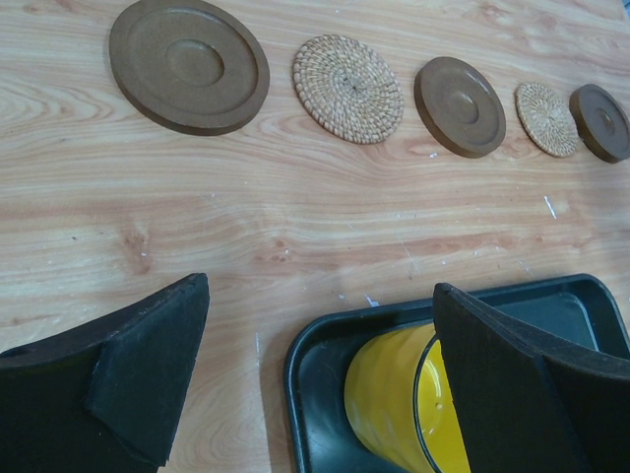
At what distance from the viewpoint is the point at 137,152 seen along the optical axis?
0.813 feet

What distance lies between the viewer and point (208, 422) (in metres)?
0.221

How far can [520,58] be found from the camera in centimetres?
46.7

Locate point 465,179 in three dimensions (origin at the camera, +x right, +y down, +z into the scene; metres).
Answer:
(0.137, -0.057, 0.366)

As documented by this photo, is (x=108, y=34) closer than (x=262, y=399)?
No

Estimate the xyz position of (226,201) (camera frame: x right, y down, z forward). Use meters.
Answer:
(-0.064, -0.026, 0.263)

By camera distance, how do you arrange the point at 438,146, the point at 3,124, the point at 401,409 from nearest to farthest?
the point at 401,409, the point at 3,124, the point at 438,146

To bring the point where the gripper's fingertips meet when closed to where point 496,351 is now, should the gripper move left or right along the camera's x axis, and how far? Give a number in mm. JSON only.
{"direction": "right", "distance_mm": 44}

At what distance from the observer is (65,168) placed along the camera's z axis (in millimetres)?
227

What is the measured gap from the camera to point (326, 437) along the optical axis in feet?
0.803

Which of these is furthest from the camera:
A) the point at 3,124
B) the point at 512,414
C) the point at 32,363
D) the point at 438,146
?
the point at 438,146

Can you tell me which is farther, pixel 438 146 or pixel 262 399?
pixel 438 146

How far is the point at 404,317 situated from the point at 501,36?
1.278 feet

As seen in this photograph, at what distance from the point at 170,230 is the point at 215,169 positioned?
0.053m

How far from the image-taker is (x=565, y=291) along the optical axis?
0.373 m

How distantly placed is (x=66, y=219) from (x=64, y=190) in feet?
0.058

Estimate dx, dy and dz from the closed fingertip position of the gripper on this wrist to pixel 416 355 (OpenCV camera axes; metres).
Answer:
(0.050, 0.041, 0.048)

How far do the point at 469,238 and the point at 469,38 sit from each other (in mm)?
248

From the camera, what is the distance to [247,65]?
291 mm

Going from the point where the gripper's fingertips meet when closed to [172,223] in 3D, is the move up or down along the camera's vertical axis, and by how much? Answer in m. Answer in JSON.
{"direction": "up", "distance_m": 0.029}

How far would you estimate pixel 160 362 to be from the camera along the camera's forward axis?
0.353ft

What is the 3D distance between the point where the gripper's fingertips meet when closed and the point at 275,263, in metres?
0.120

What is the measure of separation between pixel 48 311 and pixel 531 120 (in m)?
0.476

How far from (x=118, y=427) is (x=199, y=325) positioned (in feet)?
0.180

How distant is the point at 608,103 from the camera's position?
1.667ft

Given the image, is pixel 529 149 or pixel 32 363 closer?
pixel 32 363

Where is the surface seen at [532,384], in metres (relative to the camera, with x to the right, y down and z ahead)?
(0.044, 0.030, 0.079)
